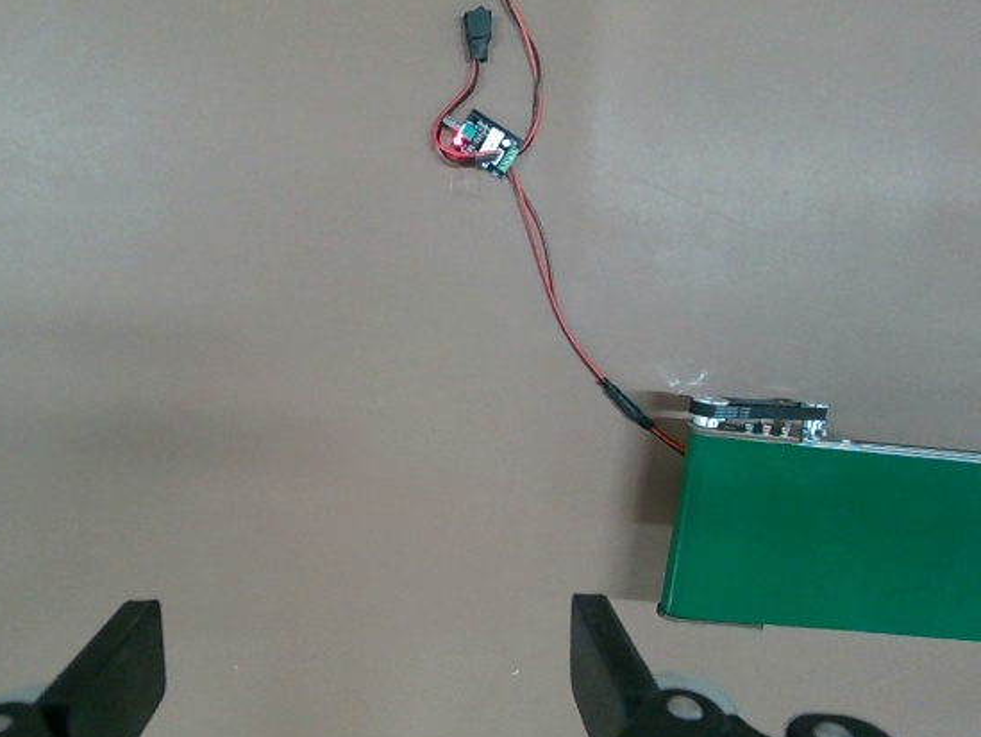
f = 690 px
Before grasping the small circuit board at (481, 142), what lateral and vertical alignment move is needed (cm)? right: 6.2, up: 19.3
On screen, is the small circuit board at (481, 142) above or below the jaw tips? above
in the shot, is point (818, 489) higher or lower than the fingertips higher
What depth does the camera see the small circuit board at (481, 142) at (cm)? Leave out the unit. 54.5
